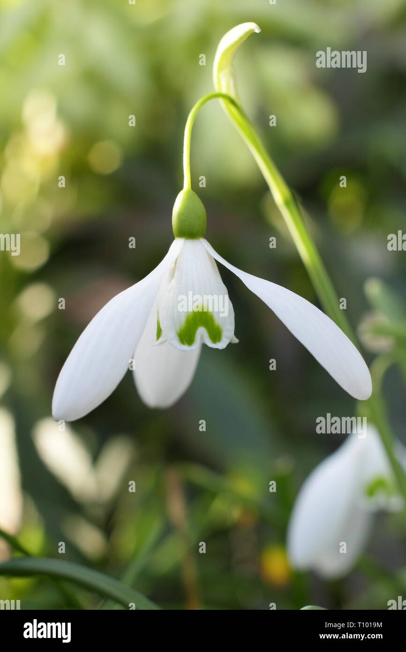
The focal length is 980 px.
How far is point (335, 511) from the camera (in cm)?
17.5
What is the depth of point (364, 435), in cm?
17.5
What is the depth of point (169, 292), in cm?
12.4
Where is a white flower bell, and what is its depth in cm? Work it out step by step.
Location: (188, 324)
Edge pixels: (73, 347), (320, 311)
Apparent span = √((320 - 73)² + (347 - 311)²) = 250 px
Real span ≈ 3.1 cm
Depth = focal length · real span / apparent span = 980 · 3.1 / 250 = 12.2 cm
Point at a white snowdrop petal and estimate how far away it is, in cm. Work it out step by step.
Location: (107, 345)
Edge pixels: (58, 420), (178, 238)
Apparent span = √((178 - 58)² + (420 - 238)²) = 218 px
Real span ≈ 2.6 cm
Depth = focal length · real span / apparent span = 980 · 2.6 / 218 = 11.7 cm
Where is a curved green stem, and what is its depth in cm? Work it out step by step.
Location: (189, 132)
Edge pixels: (183, 188), (211, 93)
Apparent span = √((211 - 183)² + (188 - 93)²) = 99 px
Real span ≈ 1.2 cm
Depth = focal length · real span / apparent span = 980 · 1.2 / 99 = 11.9 cm
